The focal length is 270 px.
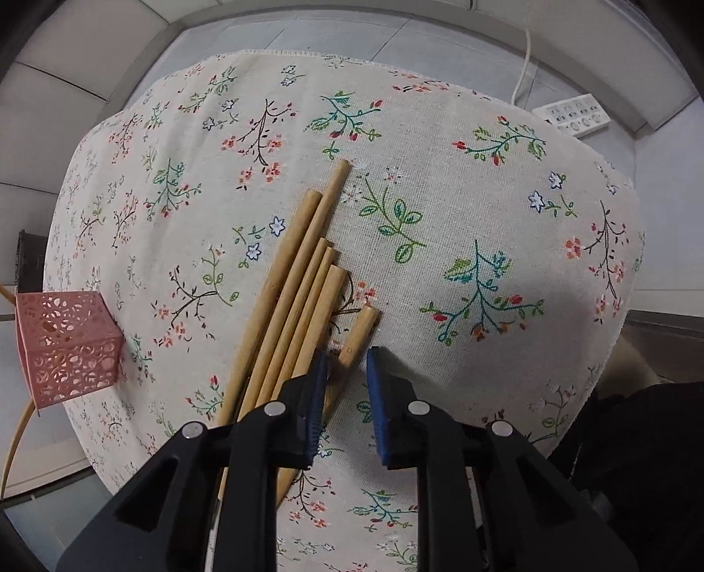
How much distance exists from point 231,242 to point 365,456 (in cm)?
13.6

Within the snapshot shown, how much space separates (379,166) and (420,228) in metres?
0.036

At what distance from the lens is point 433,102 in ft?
0.365

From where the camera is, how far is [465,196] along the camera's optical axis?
0.359 feet

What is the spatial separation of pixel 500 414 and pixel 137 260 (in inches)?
10.08

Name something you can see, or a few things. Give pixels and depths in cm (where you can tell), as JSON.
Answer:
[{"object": "holder", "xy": [66, 348]}, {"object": "flowered tablecloth", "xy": [484, 220], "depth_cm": 10.8}, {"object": "power strip", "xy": [577, 117]}]

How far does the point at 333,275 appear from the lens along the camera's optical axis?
123mm

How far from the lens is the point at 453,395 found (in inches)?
4.40

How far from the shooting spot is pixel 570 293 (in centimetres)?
9.7

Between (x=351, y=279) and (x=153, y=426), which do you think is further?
(x=153, y=426)

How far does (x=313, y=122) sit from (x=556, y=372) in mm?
179

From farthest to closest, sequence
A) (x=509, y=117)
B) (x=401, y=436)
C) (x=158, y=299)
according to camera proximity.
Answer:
(x=158, y=299), (x=509, y=117), (x=401, y=436)

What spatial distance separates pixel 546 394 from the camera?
0.099 meters

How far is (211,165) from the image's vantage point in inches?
5.64

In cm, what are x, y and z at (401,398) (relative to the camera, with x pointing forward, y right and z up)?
(8.1, 1.8, -3.5)

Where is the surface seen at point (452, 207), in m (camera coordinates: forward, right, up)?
(0.111, 0.047, 0.038)

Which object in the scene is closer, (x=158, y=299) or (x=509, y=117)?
(x=509, y=117)

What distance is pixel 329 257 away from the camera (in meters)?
0.125
